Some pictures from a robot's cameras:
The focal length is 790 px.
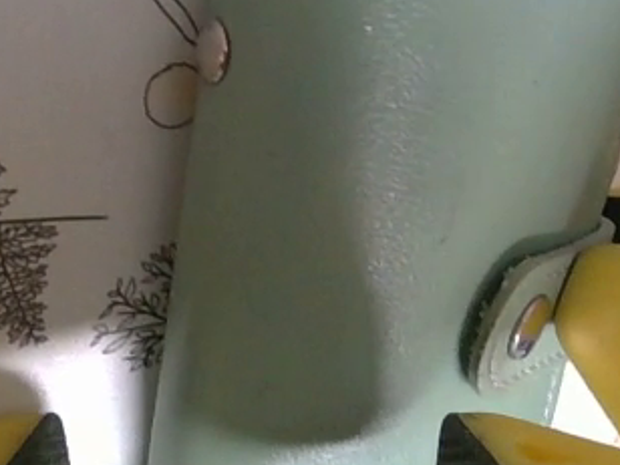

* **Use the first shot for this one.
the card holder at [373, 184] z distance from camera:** 8.6 cm
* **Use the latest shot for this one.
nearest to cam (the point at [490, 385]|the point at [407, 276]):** the point at [407, 276]
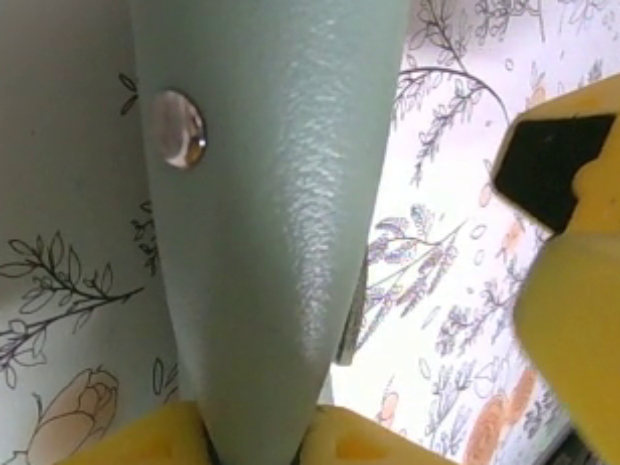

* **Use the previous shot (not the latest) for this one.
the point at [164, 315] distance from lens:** 10.0 cm
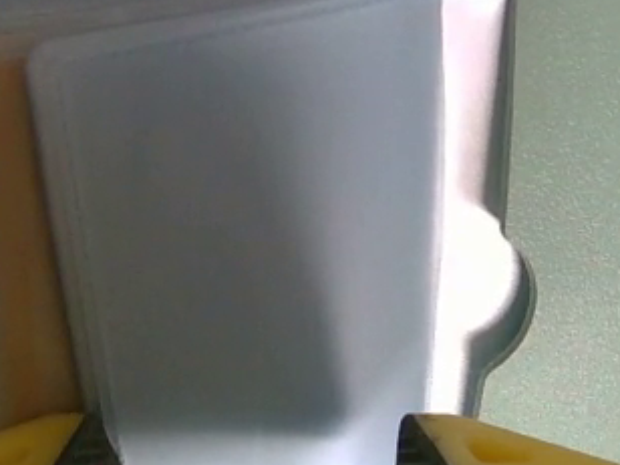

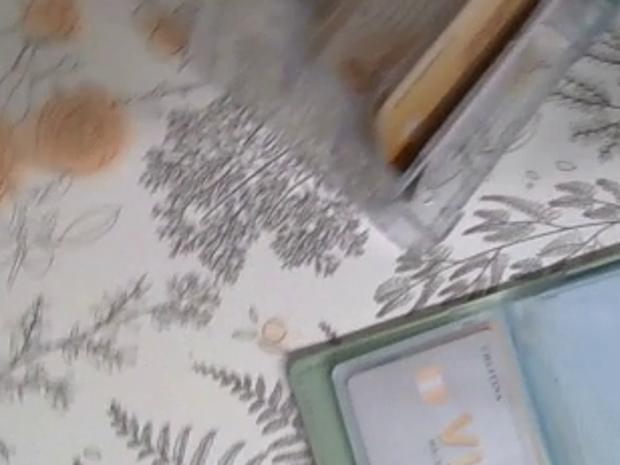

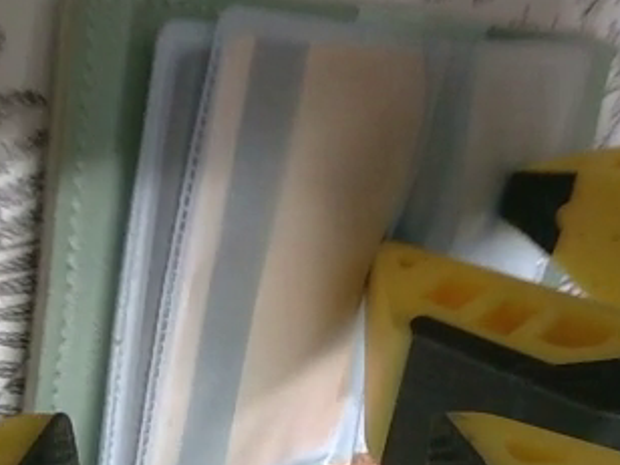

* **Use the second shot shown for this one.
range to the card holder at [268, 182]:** 6.5 cm
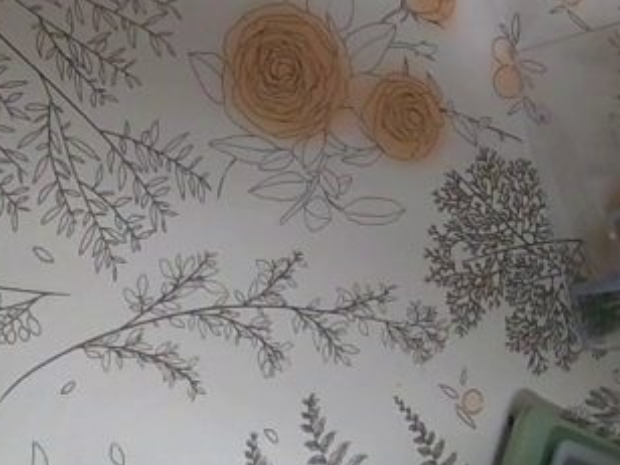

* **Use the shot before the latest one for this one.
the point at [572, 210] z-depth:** 18.9 cm
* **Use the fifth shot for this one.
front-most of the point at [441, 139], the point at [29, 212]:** the point at [29, 212]
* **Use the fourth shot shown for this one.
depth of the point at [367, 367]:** 25.8 cm
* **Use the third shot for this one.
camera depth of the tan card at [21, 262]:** 8.5 cm
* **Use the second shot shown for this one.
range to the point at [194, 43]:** 6.2 cm
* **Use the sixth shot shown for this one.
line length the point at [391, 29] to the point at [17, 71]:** 11.2 cm
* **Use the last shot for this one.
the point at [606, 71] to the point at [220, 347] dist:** 16.7 cm
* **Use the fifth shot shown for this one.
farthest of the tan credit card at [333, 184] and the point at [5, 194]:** the tan credit card at [333, 184]
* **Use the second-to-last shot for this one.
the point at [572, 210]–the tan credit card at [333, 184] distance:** 7.2 cm
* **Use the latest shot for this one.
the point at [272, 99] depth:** 22.0 cm
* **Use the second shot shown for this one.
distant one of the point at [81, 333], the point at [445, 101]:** the point at [445, 101]
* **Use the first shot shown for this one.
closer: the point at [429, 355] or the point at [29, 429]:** the point at [29, 429]
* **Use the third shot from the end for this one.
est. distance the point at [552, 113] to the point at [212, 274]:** 13.4 cm
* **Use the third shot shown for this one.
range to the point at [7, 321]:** 8.7 cm
